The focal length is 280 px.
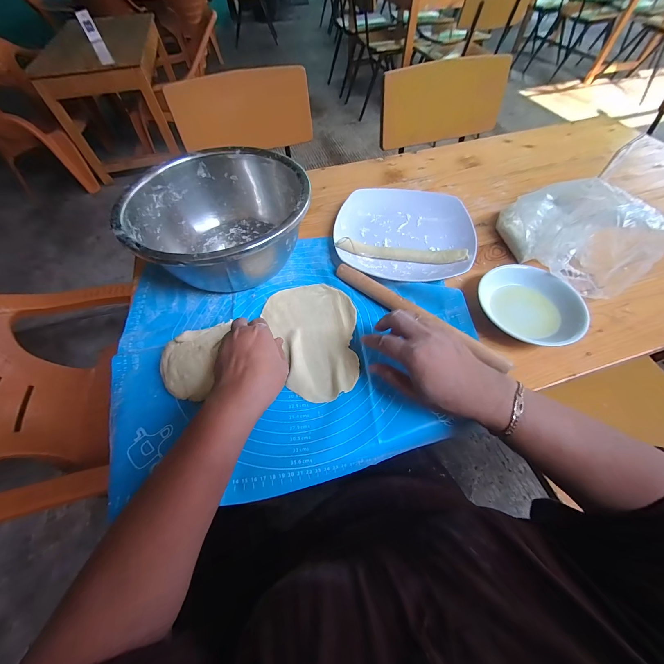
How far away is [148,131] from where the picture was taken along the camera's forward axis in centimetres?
168.7

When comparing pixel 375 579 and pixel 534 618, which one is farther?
pixel 375 579

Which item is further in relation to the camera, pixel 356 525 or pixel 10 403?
pixel 10 403

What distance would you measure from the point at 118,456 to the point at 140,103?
82.44 inches

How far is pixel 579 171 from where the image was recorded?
0.579 meters

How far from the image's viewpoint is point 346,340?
15.39 inches

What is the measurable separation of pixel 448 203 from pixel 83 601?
0.657 metres

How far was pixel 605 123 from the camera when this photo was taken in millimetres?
709

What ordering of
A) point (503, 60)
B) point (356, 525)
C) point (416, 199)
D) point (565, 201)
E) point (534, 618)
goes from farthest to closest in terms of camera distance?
point (503, 60)
point (416, 199)
point (565, 201)
point (356, 525)
point (534, 618)

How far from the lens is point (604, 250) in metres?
0.432

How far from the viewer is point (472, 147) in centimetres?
66.1

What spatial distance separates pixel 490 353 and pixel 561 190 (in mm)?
277

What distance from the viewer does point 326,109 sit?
2.238 metres

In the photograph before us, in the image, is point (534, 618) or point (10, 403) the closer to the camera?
point (534, 618)

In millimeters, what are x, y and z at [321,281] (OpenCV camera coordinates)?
(-17, -80, 444)

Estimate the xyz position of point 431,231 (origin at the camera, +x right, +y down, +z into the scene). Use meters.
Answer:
(0.177, -0.179, 0.498)

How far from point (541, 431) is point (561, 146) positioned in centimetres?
71.5

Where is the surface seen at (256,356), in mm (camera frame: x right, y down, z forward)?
(-78, 25, 293)

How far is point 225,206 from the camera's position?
526 mm

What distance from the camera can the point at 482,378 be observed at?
0.891 ft

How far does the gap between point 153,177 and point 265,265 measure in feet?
0.748

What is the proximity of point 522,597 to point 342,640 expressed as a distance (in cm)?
13.0

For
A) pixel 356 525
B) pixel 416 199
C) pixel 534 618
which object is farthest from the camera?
pixel 416 199
